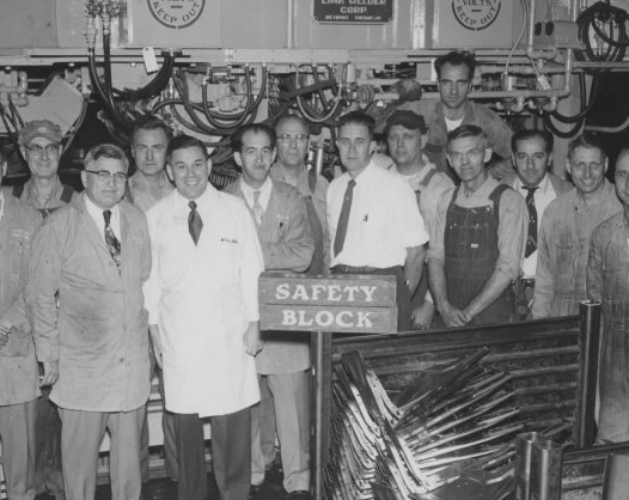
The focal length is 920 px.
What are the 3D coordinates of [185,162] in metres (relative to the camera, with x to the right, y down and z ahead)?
(-0.73, -0.50, 5.18)

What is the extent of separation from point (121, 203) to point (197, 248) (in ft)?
1.69

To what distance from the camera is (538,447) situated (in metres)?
2.96

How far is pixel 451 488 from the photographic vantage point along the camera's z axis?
3486 millimetres

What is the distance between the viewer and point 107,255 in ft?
16.5

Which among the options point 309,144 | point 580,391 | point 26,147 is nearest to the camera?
point 580,391

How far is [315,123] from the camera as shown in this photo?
6.86m

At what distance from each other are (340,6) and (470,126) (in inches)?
55.6

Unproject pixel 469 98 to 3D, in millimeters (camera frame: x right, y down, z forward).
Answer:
(1137, -1113, 6894)

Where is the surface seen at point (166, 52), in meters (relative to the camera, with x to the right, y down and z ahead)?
(-0.98, -1.31, 6.08)

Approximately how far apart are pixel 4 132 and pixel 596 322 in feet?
14.0

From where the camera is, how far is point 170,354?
514cm

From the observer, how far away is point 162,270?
5.18 m

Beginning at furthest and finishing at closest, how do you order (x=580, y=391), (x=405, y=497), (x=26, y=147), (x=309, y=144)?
(x=309, y=144)
(x=26, y=147)
(x=580, y=391)
(x=405, y=497)

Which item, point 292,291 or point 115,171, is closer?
point 292,291

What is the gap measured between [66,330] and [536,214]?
308cm

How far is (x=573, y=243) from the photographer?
232 inches

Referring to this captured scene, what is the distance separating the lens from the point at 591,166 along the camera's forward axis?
5.92 metres

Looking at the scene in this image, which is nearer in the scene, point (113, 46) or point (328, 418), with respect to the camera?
point (328, 418)

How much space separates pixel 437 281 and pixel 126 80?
2.51m

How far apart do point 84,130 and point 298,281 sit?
17.1ft

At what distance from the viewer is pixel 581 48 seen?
710 cm

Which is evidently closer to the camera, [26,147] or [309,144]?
[26,147]
